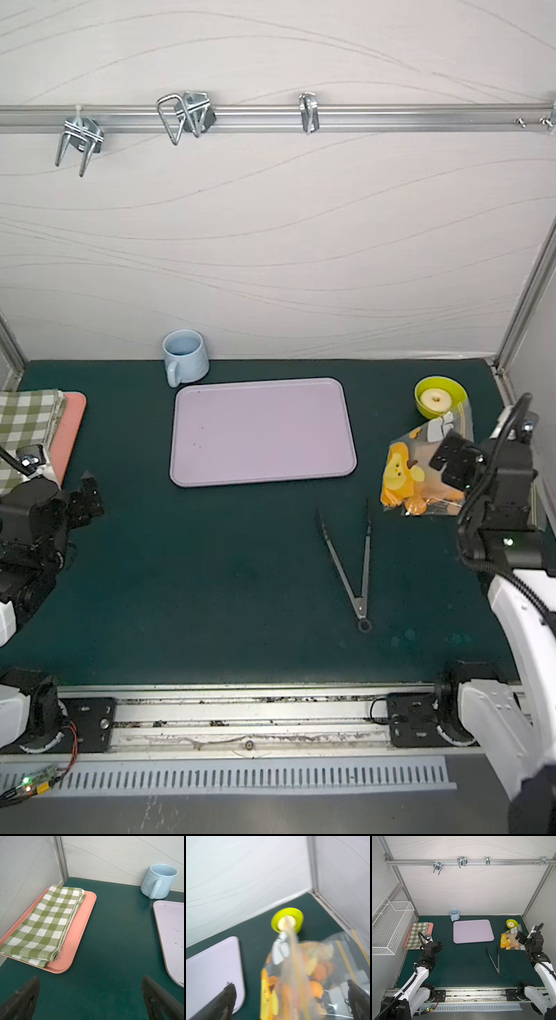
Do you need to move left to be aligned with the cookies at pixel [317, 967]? No
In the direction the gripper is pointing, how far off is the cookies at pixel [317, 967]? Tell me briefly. 0.168m or so.
